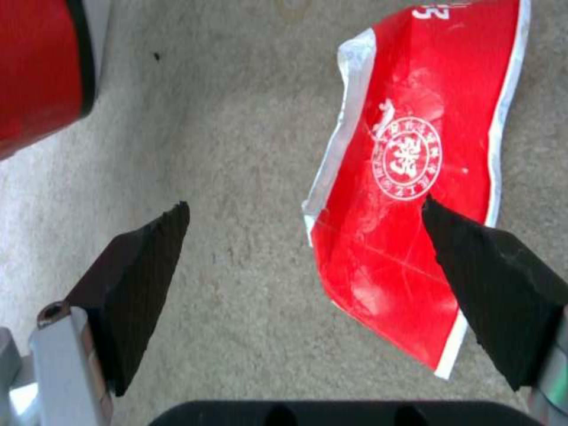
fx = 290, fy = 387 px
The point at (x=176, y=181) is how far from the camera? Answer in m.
0.328 m
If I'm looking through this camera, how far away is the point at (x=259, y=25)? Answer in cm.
28.3 cm
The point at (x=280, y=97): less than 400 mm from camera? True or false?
true
